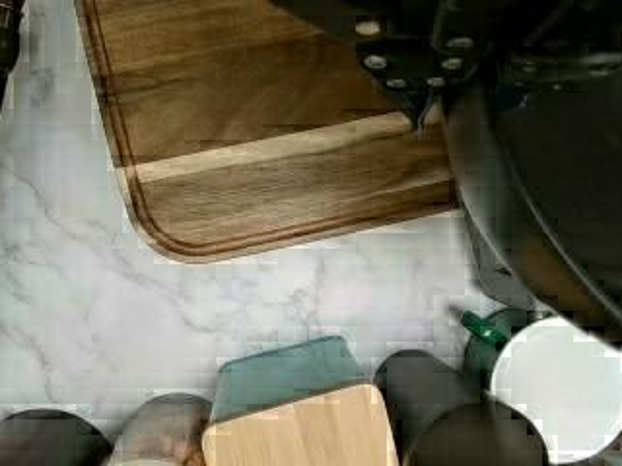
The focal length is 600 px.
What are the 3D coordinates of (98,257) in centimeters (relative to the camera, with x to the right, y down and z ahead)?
(-17.5, 2.0, 49.9)

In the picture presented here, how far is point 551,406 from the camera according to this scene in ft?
1.462

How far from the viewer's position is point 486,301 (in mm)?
515

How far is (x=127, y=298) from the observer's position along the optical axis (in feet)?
1.649

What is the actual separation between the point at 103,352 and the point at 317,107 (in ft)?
0.885

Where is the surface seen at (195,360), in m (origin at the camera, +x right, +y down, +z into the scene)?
(-0.097, 0.107, 0.509)

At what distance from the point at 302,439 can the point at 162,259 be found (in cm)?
20.6

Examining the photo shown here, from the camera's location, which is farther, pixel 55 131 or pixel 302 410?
pixel 55 131

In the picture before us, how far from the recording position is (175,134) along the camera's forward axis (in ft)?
1.585

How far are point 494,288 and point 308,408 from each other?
0.197m

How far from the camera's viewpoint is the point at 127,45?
0.476m

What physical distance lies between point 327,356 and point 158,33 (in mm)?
285

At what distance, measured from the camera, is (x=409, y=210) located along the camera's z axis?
19.69 inches

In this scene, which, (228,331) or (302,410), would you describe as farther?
(228,331)

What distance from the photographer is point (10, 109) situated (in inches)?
19.20

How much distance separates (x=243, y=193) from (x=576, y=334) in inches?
10.95

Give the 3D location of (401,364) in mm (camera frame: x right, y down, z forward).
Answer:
(72, 105, 480)

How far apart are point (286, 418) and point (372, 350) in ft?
0.525

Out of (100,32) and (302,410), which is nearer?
(302,410)

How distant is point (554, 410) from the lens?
1.462 ft

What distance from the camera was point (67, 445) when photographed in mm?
459
